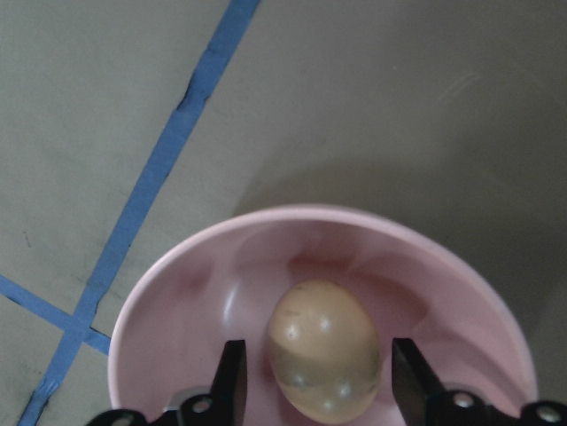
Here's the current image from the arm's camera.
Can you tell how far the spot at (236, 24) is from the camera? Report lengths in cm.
15.0 cm
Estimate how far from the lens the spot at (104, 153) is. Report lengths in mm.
171 mm
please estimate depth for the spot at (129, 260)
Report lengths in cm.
18.4 cm
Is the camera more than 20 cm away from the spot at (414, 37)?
no
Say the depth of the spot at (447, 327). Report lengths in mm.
149 mm
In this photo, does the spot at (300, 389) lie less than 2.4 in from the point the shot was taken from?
no
